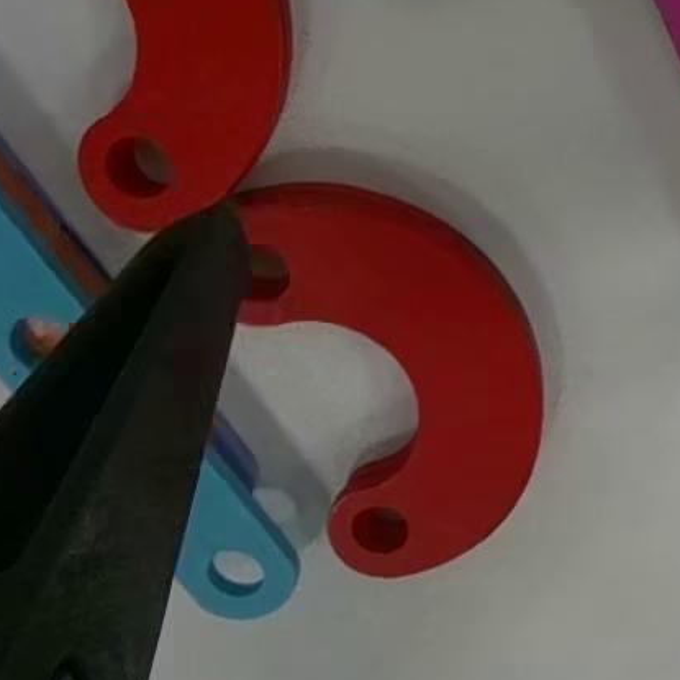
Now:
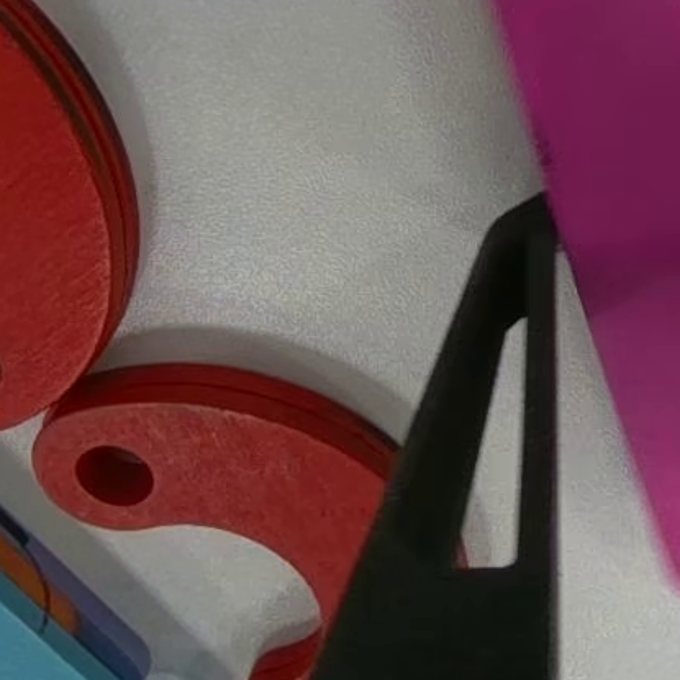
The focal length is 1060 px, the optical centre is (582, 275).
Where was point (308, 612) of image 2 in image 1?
[406, 424]
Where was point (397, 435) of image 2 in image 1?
[490, 252]
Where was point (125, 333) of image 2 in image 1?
[270, 154]
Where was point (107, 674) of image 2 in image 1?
[229, 471]
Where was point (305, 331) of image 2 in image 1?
[421, 155]
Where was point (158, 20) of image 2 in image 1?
out of view
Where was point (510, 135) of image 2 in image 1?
out of view
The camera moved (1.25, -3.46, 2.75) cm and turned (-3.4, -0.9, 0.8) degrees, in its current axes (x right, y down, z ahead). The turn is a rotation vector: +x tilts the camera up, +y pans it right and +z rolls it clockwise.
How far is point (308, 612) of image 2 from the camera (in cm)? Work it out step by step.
In image 1: (406, 424)
Lens distortion: small
Corrected for the turn = (406, 424) rotated by (3.4, 0.9, -0.8) degrees = (426, 362)
Disparity in y = 362 - 612 = -250 px
Pixels from centre = 362 - 275 = 87 px
Depth = (focal length * move down - pixels from centre * move ahead) / disparity = (1060 * (-3.46) - 87 * 2.75) / (-250) = (-3667.6 - 239.25) / (-250) = -3906.85 / (-250) = 15.6 cm
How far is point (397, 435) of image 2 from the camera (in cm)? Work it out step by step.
In image 1: (490, 252)
Lens distortion: small
Corrected for the turn = (490, 252) rotated by (3.4, 0.9, -0.8) degrees = (506, 190)
Disparity in y = 190 - 435 = -245 px
Pixels from centre = 190 - 275 = -85 px
Depth = (focal length * move down - pixels from centre * move ahead) / disparity = (1060 * (-3.46) - (-85) * 2.75) / (-245) = (-3667.6 - (-233.75)) / (-245) = -3433.85 / (-245) = 14.0 cm
